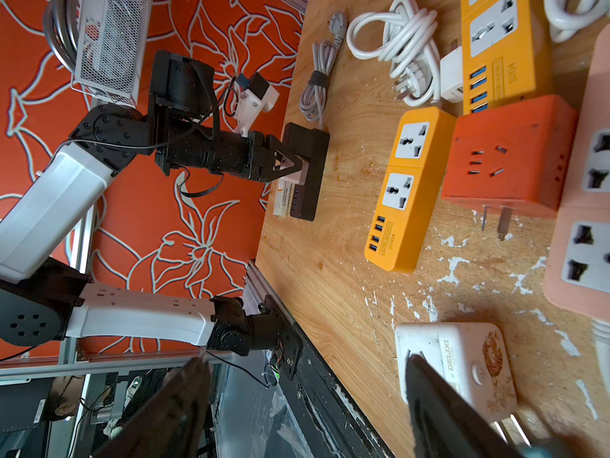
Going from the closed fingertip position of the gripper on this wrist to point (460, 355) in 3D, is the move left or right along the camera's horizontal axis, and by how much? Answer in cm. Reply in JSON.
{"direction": "right", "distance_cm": 10.1}

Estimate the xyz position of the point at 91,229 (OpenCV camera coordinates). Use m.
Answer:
(-0.513, 0.001, 0.616)

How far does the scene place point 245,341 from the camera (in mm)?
479

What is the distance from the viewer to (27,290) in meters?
0.33

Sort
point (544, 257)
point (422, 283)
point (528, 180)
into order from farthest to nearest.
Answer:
point (422, 283)
point (544, 257)
point (528, 180)

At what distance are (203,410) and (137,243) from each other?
0.71 m

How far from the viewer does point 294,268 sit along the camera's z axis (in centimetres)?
52.4

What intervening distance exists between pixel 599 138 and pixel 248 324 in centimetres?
49.7

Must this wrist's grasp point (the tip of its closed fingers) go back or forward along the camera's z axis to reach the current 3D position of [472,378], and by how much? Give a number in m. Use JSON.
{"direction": "forward", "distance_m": 0.069}

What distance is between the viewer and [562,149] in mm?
150

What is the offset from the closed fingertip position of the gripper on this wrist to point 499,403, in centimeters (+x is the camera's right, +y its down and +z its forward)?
(12.7, 5.8, 7.4)

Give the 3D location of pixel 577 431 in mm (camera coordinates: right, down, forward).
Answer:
(165, 114, 157)

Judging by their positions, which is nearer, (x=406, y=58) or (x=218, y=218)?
(x=406, y=58)

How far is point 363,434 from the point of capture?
30.9cm

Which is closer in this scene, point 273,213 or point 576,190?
point 576,190

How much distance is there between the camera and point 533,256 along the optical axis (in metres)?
0.19

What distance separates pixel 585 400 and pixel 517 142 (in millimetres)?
150

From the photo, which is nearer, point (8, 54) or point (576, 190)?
point (576, 190)

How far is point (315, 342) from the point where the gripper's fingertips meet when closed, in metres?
0.34

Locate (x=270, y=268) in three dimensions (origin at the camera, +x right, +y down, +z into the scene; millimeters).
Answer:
(-86, 91, 640)

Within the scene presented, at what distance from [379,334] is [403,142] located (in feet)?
0.67

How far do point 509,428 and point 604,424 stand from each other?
0.05m

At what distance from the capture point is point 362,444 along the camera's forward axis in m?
0.31

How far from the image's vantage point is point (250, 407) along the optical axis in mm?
626

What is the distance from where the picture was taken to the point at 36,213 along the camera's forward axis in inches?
12.59

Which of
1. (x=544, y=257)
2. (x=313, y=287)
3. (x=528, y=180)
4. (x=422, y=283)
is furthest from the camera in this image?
(x=313, y=287)
